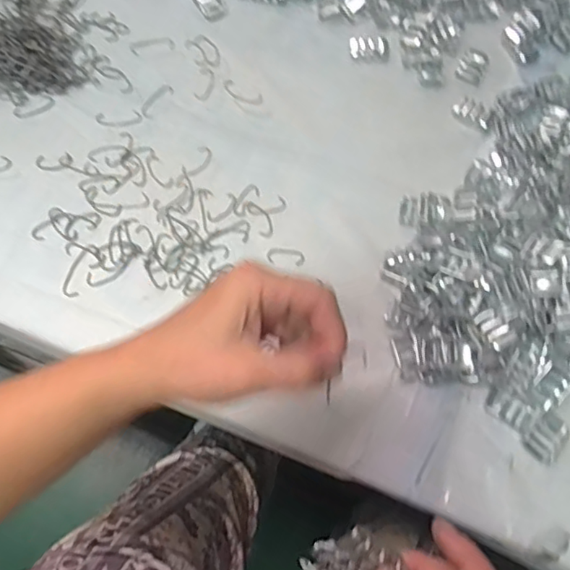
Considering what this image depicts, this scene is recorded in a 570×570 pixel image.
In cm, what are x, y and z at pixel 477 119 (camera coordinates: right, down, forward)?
(18.5, -16.0, 54.3)

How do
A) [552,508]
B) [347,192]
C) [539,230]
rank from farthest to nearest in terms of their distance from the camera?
[347,192] → [539,230] → [552,508]

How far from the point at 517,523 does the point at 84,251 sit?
1.314ft

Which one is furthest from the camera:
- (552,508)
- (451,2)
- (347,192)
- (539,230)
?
(451,2)

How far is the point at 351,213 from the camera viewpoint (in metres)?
0.507

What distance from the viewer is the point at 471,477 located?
42.5 centimetres

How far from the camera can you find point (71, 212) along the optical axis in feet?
1.610

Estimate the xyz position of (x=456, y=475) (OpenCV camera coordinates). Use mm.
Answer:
(129, 143, 425)

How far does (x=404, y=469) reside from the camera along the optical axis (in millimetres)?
426

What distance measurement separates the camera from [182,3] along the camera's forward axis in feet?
1.924

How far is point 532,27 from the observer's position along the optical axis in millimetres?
588

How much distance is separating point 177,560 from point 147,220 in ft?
0.997

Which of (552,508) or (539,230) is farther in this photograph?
(539,230)

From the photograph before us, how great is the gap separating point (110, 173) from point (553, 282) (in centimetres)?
38.8

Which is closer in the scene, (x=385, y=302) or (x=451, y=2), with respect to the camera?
(x=385, y=302)

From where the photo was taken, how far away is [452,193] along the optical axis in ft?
1.690

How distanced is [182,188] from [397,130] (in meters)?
0.214

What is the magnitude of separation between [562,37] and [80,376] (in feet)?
1.902

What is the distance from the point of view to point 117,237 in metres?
0.484

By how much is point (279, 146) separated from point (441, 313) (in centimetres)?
21.6

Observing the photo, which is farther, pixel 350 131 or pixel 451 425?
pixel 350 131

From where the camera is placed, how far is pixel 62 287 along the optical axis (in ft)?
1.522

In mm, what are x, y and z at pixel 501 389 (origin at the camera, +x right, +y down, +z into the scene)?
(171, 82, 447)
